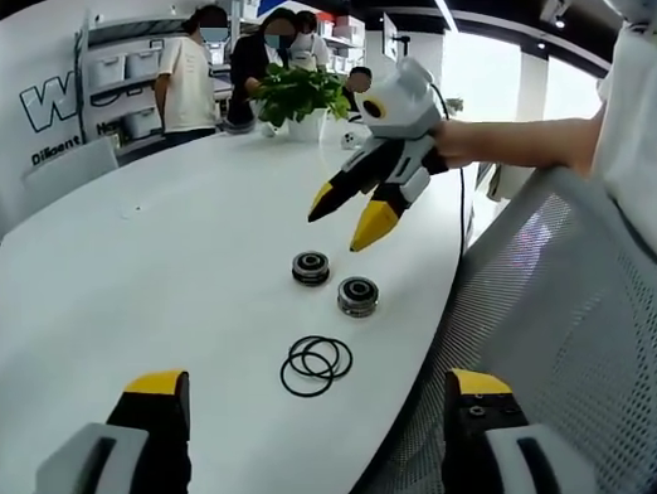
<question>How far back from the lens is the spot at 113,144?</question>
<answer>153.7 cm</answer>
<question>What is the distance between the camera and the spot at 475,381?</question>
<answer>8.6 cm</answer>
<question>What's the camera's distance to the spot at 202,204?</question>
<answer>47.2 cm</answer>
